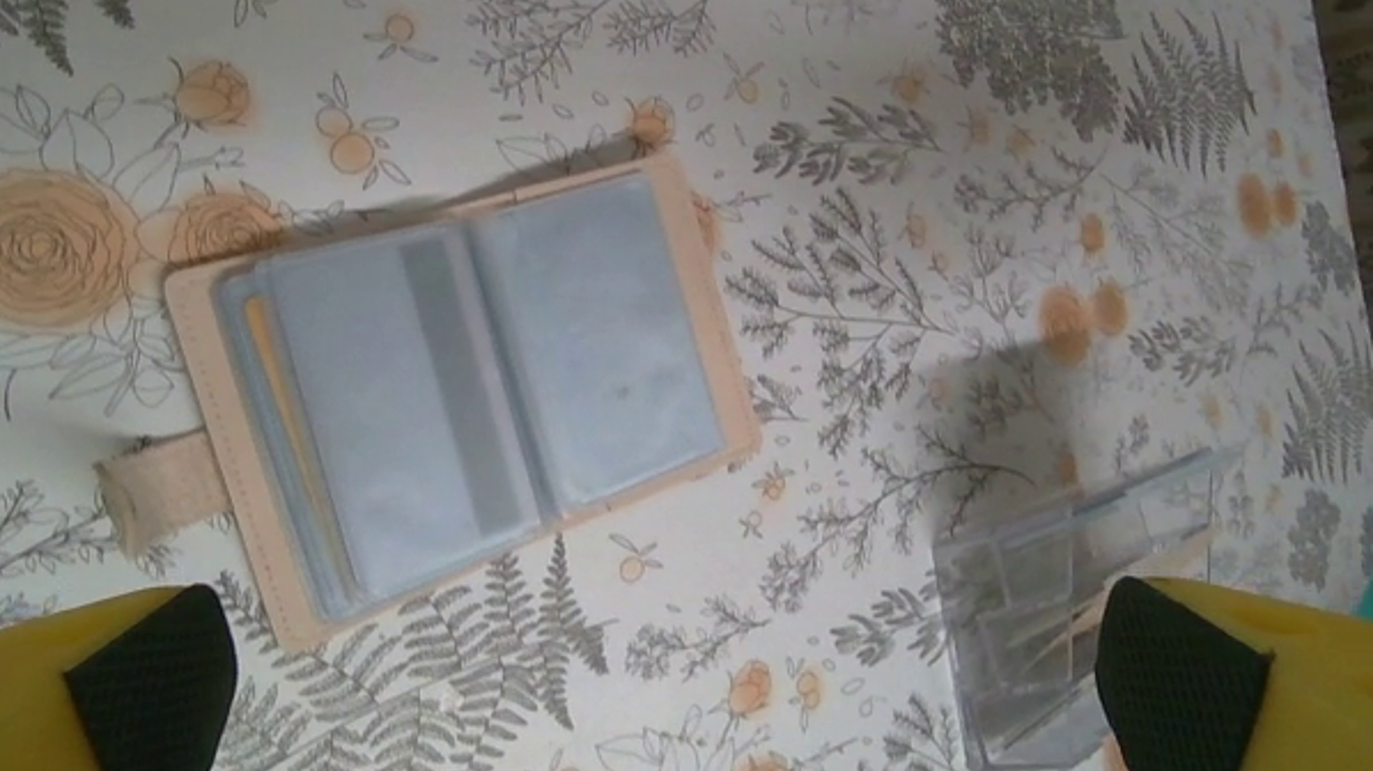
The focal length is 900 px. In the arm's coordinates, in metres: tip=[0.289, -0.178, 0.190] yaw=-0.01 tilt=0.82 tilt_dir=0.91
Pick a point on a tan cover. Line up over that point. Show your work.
Tan cover: at (299, 627)
Going straight down, the gripper lands at: (311, 521)
Gap right in the picture ≈ -0.002 m
Gap up in the picture ≈ -0.028 m
Picture right, in the arm's axes = (cos(yaw), sin(yaw)) = (cos(-0.01), sin(-0.01)) = (1.000, -0.010)
Picture up, in the arm's axes = (-sin(yaw), cos(yaw)) = (0.010, 1.000)
Move = gap right × picture right + gap up × picture up = -0.002 × (1.000, -0.010) + (-0.028) × (0.010, 1.000) = (-0.002, -0.028) m
New position = tip + move = (0.289, -0.178) + (-0.002, -0.028) = (0.287, -0.206) m
Distance to move = √((-0.002)² + (-0.028)²) = 0.028 m
Lined up to begin with (within 0.02 m)? 0.028 ≥ 0.02, so no
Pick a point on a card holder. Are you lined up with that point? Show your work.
Card holder: at (432, 393)
Going straight down, the gripper lands at: (311, 521)
Gap right in the picture ≈ 0.030 m
Gap up in the picture ≈ 0.034 m
Picture right, in the arm's axes = (cos(yaw), sin(yaw)) = (cos(-0.01), sin(-0.01)) = (1.000, -0.010)
Picture up, in the arm's axes = (-sin(yaw), cos(yaw)) = (0.010, 1.000)
Move = gap right × picture right + gap up × picture up = 0.030 × (1.000, -0.010) + 0.034 × (0.010, 1.000) = (0.030, 0.034) m
New position = tip + move = (0.289, -0.178) + (0.030, 0.034) = (0.319, -0.144) m
Distance to move = √(0.030² + 0.034²) = 0.045 m
Lined up (within 0.02 m)? 0.045 ≥ 0.02, so no
